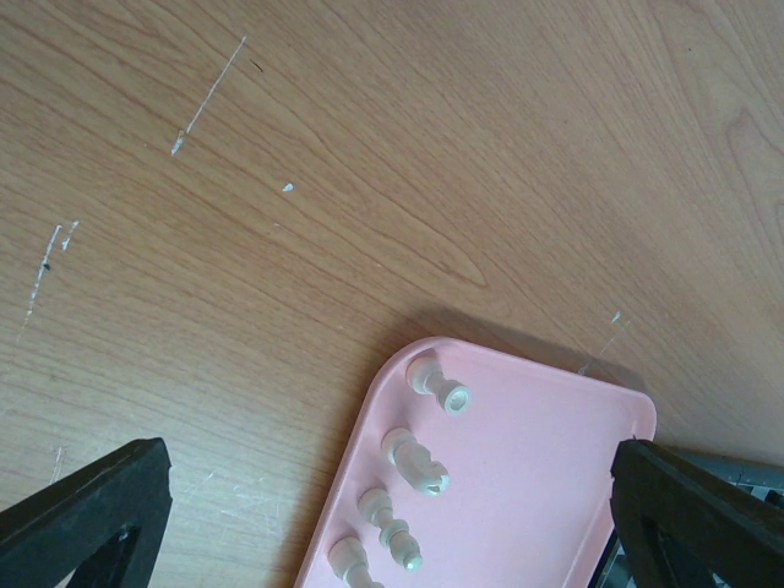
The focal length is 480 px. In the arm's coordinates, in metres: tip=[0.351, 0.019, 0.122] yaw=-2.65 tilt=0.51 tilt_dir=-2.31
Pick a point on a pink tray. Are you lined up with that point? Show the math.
Pink tray: at (521, 517)
Going straight down, the gripper lands at: (261, 319)
Offset right in the image ≈ 0.147 m
Offset up in the image ≈ -0.151 m
Image right, in the arm's axes = (cos(yaw), sin(yaw)) = (cos(-2.65), sin(-2.65)) = (-0.882, -0.472)
Image up, in the arm's axes = (-sin(yaw), cos(yaw)) = (0.472, -0.882)
Move = offset right * image right + offset up * image up = 0.147 * (-0.882, -0.472) + (-0.151) * (0.472, -0.882) = (-0.201, 0.064) m
Goal = tip + move = (0.351, 0.019) + (-0.201, 0.064) = (0.150, 0.083) m
Length of the move = sqrt((-0.201)^2 + 0.064^2) = 0.211 m
Lined up (within 0.02 m)? 0.211 >= 0.02, so no
